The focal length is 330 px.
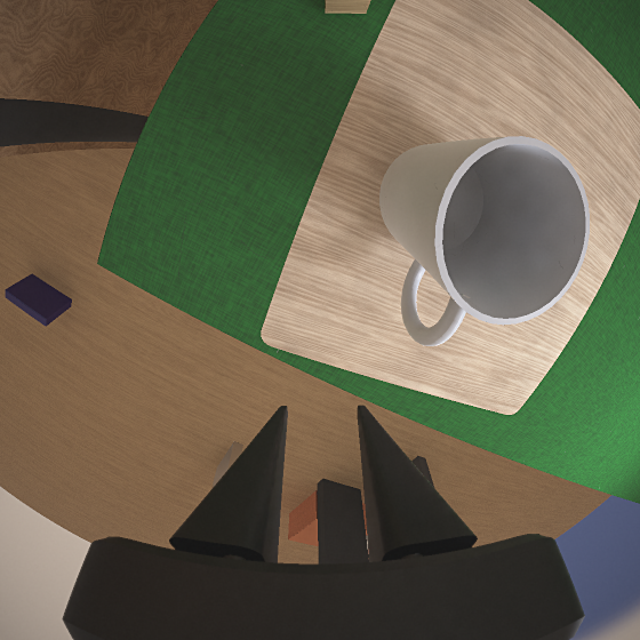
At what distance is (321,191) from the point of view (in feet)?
0.67

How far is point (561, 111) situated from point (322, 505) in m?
1.81

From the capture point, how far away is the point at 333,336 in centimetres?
25.4

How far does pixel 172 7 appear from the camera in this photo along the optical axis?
1.225 ft

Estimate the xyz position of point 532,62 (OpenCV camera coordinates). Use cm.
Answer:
(15.8, -19.2, 15.2)

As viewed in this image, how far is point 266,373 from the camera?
1369 millimetres

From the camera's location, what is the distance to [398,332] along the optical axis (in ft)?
0.83

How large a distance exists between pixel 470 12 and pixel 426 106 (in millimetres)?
92

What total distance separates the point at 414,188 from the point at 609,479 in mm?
741

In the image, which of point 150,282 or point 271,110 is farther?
point 150,282

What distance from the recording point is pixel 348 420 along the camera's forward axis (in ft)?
4.93

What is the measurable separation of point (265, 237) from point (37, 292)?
149.2 cm

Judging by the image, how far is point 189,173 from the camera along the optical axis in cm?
19.5

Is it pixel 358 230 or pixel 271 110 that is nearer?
pixel 271 110

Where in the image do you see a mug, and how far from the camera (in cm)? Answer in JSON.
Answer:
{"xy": [487, 229], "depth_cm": 19.6}

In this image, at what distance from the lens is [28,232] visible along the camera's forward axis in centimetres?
102.9

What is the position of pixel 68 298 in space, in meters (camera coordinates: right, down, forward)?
(-1.143, -0.096, 1.170)

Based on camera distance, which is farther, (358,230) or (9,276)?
(9,276)
